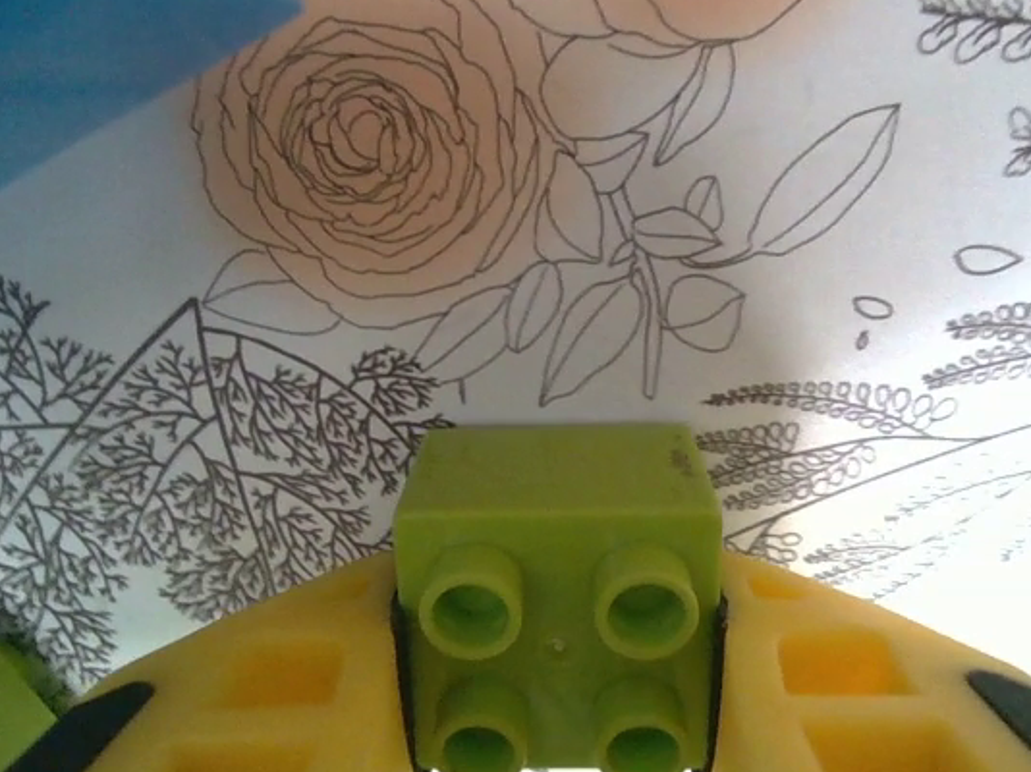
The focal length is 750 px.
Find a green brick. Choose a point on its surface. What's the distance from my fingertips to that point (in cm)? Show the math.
Where the fingertips would meet: at (557, 594), depth: about 9.4 cm
Green brick: at (557, 531), depth: about 7.3 cm
Ahead = object depth - fingertip depth = 7.3 - 9.4 = -2.1 cm
Right of the fingertips: about 0.0 cm
Down from the fingertips: about -1.4 cm
Total distance = sqrt(ahead^2 + right^2 + down^2) = sqrt((-2.1)^2 + 0.0^2 + (-1.4)^2) = 2.5 cm
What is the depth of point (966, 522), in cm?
9.2
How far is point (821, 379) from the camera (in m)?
0.088
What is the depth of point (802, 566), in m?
0.095
